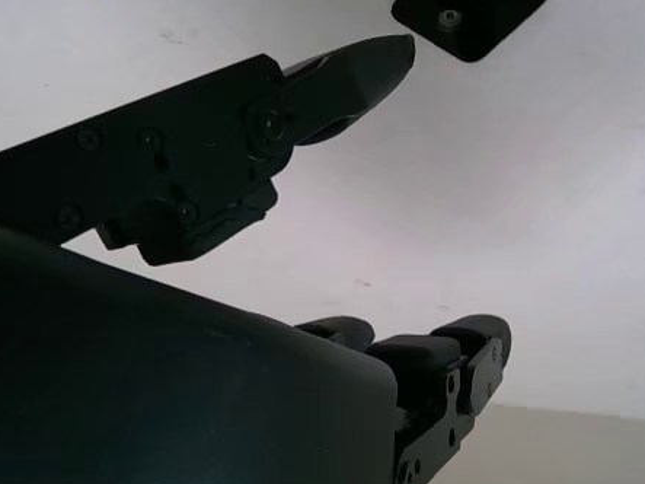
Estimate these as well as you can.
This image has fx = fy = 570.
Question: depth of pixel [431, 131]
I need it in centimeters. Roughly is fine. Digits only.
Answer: 27

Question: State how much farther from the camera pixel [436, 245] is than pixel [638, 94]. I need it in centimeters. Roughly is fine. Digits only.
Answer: 12

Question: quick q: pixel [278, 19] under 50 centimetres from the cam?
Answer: Yes

